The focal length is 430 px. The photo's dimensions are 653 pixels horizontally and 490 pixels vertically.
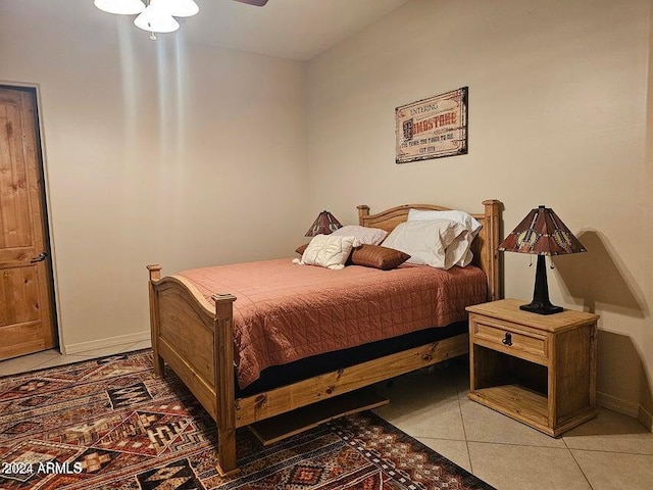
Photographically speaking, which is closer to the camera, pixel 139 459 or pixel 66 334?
pixel 139 459

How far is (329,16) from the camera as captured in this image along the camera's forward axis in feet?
12.4

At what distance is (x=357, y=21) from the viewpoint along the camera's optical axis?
12.8 feet

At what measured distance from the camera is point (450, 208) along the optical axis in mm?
3350

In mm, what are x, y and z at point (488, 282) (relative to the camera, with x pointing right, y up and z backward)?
(1118, -258, -2992)

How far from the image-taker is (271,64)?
4.69m

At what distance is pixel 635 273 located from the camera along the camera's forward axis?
7.67ft

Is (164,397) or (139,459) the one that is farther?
(164,397)

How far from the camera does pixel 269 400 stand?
2100 mm

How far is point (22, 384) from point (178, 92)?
9.12ft

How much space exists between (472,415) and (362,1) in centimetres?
317

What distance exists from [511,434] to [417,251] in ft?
4.15

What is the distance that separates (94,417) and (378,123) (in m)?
3.16

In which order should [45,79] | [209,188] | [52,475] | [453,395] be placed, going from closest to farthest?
[52,475]
[453,395]
[45,79]
[209,188]

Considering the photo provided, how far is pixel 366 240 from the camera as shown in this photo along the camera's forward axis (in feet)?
11.7

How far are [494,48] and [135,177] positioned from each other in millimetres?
3181

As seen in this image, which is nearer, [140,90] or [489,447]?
[489,447]

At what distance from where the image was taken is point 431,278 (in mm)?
2758

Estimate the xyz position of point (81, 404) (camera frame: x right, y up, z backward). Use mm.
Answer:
(-1555, -1012, -2742)

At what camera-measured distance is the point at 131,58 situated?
3916 mm

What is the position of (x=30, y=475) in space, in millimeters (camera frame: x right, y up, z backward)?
(-1381, -1072, -2016)

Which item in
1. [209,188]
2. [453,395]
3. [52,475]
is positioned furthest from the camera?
[209,188]

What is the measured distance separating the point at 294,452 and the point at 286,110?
12.1ft
